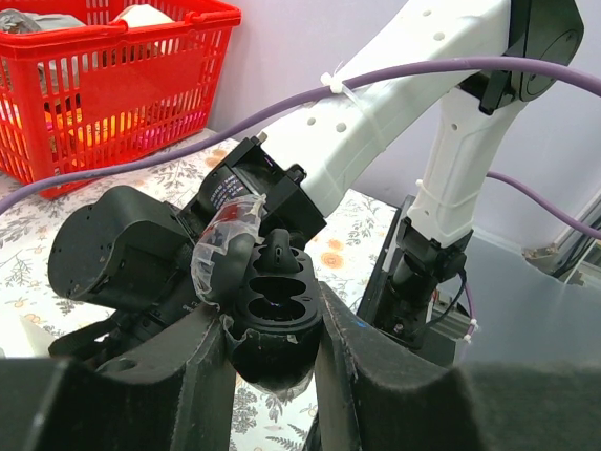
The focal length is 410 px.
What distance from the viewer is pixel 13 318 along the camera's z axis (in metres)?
0.244

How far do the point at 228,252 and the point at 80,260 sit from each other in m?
0.156

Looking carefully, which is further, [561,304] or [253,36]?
[253,36]

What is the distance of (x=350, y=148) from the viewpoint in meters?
0.275

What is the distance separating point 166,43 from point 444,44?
47.9cm

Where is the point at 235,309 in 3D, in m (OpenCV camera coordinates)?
(-0.017, 0.022, 0.106)

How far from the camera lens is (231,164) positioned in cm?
28.7

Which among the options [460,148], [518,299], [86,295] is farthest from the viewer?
[518,299]

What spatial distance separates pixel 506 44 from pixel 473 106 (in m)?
0.082

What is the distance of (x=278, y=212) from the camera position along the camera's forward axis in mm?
260

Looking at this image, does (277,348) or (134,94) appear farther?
(134,94)

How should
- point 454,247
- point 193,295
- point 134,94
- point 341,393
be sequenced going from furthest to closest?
point 134,94
point 454,247
point 193,295
point 341,393

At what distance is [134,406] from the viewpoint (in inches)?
1.72

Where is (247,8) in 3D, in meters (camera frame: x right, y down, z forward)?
(-0.100, -0.403, 0.770)

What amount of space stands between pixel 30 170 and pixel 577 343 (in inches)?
32.96

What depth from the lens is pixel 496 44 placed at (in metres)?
0.288

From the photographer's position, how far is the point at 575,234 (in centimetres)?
74.7

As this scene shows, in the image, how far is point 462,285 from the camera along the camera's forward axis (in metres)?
0.609

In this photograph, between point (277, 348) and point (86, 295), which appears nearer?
point (277, 348)

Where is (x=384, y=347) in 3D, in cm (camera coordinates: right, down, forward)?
(1.8, 2.6, 8.8)

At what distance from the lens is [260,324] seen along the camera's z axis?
98 millimetres

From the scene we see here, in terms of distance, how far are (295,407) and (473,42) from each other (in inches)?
14.55

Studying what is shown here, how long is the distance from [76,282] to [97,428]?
0.671 ft
